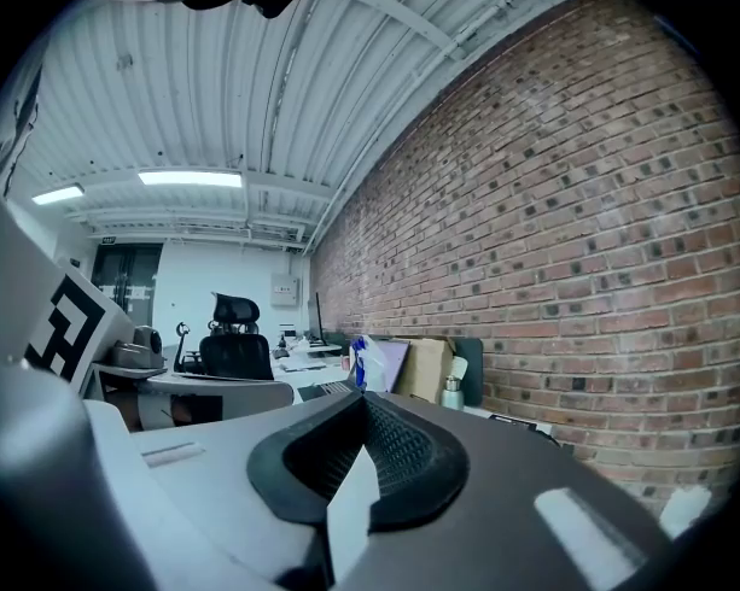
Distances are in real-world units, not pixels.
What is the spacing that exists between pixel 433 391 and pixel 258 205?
2598mm

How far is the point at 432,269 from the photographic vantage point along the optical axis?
0.857 m

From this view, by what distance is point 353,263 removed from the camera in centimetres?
158.1

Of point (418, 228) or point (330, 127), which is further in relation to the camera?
point (330, 127)

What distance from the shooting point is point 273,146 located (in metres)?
1.290

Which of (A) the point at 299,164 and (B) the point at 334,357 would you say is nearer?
(B) the point at 334,357

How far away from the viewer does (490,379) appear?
0.574 meters

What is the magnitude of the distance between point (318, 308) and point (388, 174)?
1.104m

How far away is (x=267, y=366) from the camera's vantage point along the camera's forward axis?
912 millimetres

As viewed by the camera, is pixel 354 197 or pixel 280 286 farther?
pixel 280 286

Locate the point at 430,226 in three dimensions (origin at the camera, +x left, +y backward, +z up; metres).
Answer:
(-0.307, -0.874, 0.352)

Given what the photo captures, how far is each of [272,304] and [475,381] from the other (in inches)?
107.50

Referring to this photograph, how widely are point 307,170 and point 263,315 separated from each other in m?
2.035

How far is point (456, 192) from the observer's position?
29.09 inches

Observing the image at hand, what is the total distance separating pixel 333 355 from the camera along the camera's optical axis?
1.363m

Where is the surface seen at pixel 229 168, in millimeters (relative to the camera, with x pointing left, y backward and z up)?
(1413, -1349, 1300)

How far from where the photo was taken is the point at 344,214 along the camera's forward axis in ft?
5.988
